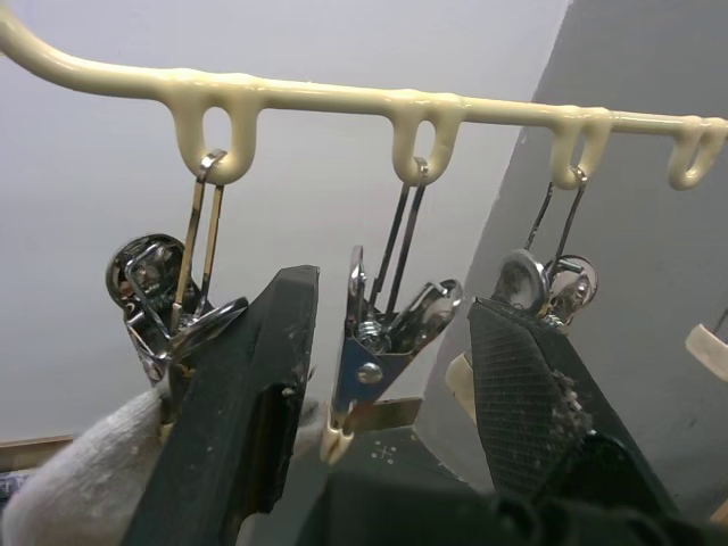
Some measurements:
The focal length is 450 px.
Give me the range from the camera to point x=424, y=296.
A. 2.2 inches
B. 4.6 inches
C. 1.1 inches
B
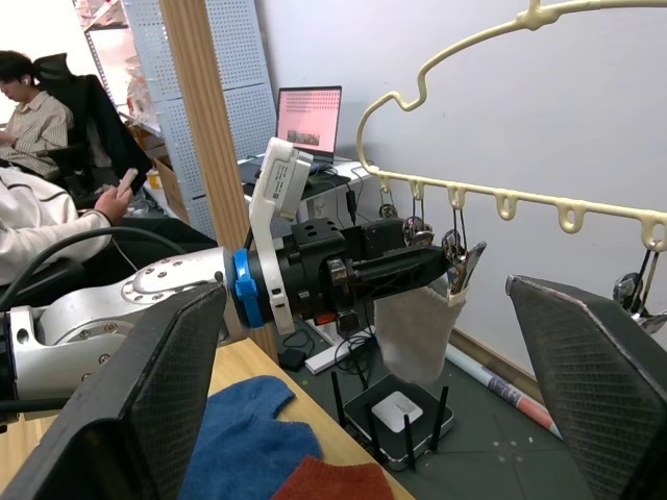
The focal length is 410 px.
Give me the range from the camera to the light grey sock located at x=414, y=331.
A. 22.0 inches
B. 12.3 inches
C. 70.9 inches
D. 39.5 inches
B
